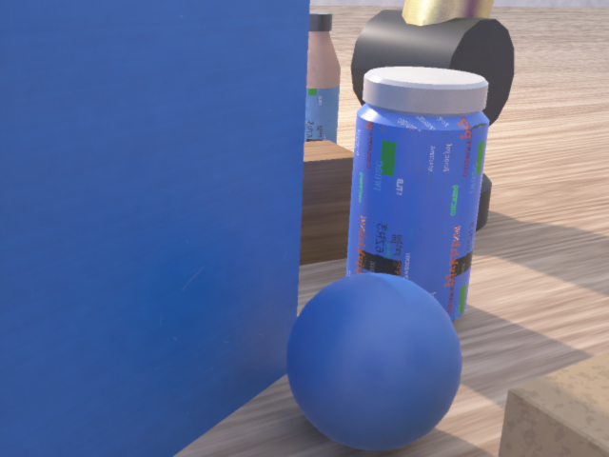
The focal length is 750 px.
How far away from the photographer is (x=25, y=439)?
0.713 ft

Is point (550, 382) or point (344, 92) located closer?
point (550, 382)

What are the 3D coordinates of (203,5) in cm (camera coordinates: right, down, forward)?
(-3.2, -7.1, 24.0)

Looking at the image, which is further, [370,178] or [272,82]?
[370,178]

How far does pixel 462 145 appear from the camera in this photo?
347mm

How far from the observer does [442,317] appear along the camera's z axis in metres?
0.272

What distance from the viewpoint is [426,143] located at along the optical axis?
1.124 ft

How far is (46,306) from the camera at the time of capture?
0.699 feet

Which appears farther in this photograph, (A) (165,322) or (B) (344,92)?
(B) (344,92)

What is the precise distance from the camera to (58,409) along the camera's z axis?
22.6 cm

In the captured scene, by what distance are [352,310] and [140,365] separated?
7.5 cm

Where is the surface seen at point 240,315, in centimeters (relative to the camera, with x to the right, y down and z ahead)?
(-2.5, 3.4, 29.7)

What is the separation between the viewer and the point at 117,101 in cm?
21.8

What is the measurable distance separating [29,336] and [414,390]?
12.6cm

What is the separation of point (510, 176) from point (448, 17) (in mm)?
228

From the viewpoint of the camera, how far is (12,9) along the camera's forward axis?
184mm

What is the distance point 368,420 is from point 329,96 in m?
0.374
